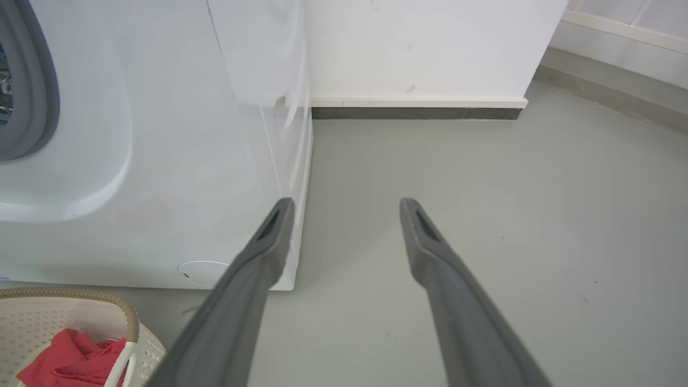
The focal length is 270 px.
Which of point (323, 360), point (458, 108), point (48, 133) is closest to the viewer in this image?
point (48, 133)

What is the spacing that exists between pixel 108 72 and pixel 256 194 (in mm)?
153

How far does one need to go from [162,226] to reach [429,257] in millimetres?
339

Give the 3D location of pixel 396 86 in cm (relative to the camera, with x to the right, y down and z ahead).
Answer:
(16.6, -31.7, 80.6)

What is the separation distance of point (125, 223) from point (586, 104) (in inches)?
55.97

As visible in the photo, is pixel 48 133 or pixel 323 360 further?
pixel 323 360

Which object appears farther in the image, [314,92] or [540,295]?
[314,92]

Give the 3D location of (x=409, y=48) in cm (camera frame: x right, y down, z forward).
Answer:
(18.5, -39.3, 72.7)

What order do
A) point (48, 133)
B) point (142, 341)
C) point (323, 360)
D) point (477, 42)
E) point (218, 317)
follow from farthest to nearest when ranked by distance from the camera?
point (477, 42) > point (323, 360) > point (142, 341) > point (48, 133) > point (218, 317)

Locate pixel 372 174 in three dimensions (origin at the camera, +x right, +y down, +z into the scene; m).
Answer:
(0.080, -0.044, 0.714)

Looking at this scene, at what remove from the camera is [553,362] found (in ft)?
1.346

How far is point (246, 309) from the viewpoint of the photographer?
0.221 feet

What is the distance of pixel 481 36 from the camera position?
699 mm

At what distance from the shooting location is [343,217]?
2.015 feet

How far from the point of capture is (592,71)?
106.5 centimetres

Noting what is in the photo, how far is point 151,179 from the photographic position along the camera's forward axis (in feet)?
0.840

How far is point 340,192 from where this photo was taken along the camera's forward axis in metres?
0.671

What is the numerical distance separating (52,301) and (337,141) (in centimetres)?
68.2

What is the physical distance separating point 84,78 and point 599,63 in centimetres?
169.6

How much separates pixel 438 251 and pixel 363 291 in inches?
17.55

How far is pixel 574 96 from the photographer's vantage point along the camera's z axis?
1019mm

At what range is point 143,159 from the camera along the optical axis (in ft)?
0.775

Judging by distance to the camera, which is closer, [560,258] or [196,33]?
[196,33]
